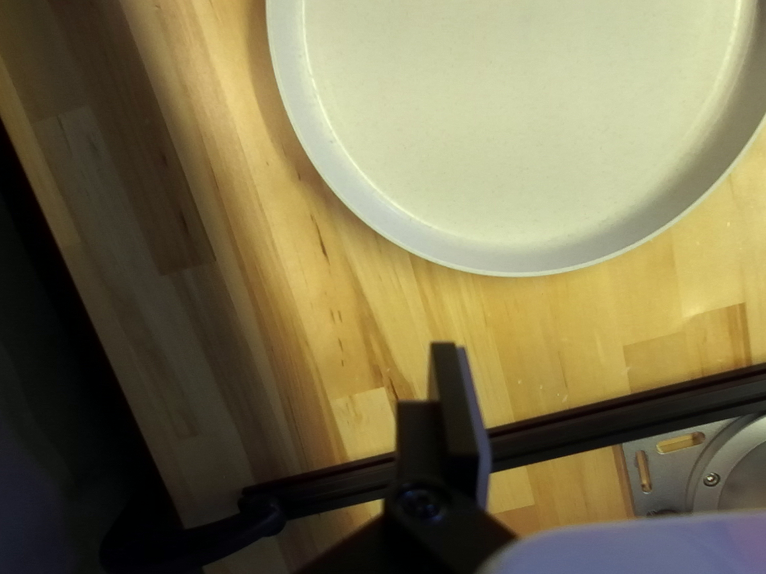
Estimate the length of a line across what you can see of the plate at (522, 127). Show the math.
Real span ≈ 22.4 cm
Opposite edges: (298, 137), (751, 137)
Span in pixels = 751 - 298 = 453 px
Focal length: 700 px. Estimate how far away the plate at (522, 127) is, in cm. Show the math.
Depth = focal length × real span / span in pixels = 700 × 22.4 / 453 = 34.6 cm
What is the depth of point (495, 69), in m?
0.352
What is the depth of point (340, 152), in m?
0.363
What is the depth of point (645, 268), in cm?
38.9
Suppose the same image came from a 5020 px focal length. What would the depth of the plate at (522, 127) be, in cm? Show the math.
Depth = focal length × real span / span in pixels = 5020 × 22.4 / 453 = 248.2 cm
